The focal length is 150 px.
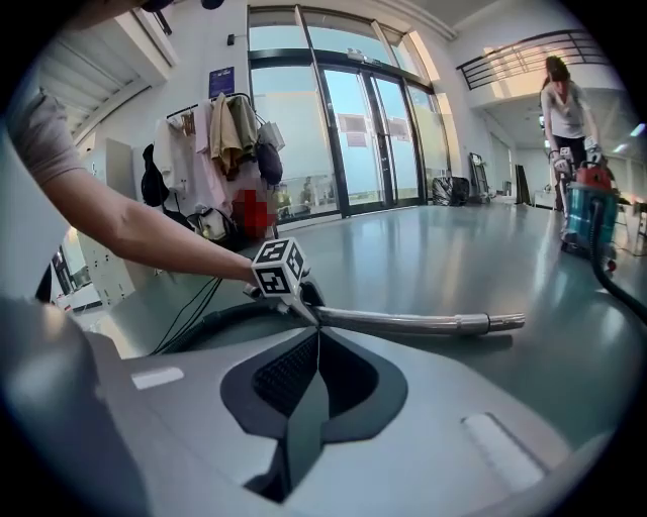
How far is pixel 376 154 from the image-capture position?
6.453 feet

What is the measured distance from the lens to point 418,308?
31.3 centimetres

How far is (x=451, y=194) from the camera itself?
1.96m

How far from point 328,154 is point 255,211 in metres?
1.31

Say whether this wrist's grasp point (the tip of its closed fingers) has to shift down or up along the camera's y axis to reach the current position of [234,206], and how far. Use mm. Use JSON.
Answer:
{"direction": "up", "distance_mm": 468}

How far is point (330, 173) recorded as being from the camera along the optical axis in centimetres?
191.4

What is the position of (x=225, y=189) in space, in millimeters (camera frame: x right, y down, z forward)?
(-850, -581, 1206)

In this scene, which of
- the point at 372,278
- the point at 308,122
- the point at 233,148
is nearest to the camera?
the point at 372,278

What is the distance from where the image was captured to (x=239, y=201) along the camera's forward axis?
1.21 meters

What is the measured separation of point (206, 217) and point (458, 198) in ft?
11.30

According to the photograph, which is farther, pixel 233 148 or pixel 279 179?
pixel 279 179

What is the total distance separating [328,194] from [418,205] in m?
1.63

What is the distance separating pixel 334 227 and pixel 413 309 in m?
1.28

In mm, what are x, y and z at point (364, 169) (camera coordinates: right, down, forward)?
(632, -1210, 1997)

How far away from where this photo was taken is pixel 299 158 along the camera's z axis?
176.9 cm

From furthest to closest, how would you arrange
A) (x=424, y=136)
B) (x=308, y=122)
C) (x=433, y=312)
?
(x=424, y=136), (x=308, y=122), (x=433, y=312)

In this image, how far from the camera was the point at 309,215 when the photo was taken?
1981mm

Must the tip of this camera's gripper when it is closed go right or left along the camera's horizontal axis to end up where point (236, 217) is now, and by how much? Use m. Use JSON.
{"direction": "left", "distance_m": 0.713}

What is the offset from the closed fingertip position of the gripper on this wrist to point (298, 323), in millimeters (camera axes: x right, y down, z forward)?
(-44, 112, 236)

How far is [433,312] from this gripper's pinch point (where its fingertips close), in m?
0.33

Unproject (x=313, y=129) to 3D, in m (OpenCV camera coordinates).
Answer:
(-0.082, -1.623, 1.694)

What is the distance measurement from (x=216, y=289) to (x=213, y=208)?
3.036 ft

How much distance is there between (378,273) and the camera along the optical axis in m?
0.51

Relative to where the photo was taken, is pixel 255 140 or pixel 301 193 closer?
pixel 255 140

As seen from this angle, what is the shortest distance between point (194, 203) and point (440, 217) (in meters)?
2.40

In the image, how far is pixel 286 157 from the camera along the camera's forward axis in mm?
1724

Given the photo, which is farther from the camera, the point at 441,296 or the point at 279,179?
the point at 279,179
